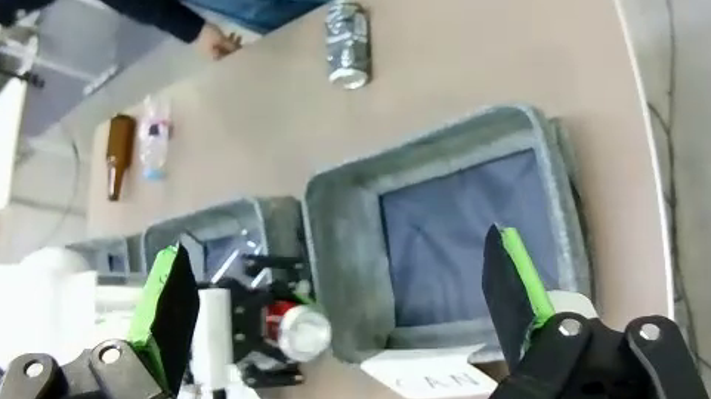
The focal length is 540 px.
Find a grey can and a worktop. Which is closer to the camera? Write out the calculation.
Grey can: pixel (351, 43), depth ≈ 71.3 cm
Worktop: pixel (512, 12), depth ≈ 59.7 cm
Comparison: 59.7 < 71.3
Closer to the camera: worktop
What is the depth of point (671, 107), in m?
1.149
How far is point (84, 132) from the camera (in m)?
3.408
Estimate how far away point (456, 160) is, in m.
0.581
